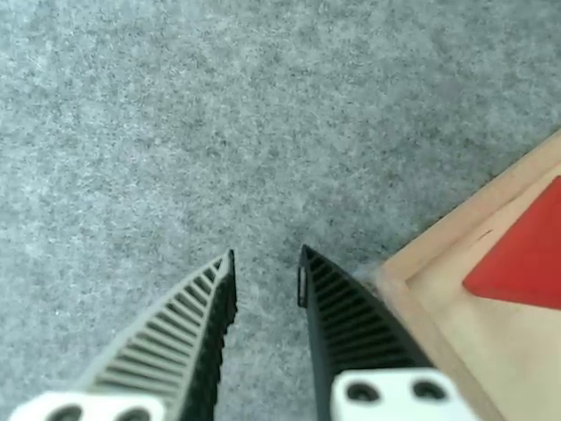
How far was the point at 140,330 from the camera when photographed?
92mm

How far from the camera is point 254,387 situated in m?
0.166

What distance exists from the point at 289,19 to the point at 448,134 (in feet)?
0.293

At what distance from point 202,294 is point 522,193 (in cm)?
15.1

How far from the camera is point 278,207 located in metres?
0.175

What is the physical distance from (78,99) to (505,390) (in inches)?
8.67

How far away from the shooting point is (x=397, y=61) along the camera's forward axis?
0.611ft

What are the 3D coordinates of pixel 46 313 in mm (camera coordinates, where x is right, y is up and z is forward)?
(-96, -42, 165)

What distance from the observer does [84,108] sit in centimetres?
17.6

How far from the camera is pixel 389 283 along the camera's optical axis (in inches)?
6.75

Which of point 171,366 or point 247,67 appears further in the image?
point 247,67

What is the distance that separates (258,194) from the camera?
0.175 meters

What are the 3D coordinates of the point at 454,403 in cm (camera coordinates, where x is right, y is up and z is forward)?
(3.1, -3.5, 7.3)

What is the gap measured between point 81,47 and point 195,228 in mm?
95

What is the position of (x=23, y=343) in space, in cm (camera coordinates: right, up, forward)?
(-10.4, -5.4, 16.3)

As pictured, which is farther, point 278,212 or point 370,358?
point 278,212

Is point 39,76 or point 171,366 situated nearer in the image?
point 171,366

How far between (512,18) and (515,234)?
103mm

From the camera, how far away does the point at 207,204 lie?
17.4cm

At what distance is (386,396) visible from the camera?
74 mm

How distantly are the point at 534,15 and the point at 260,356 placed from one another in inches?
7.95
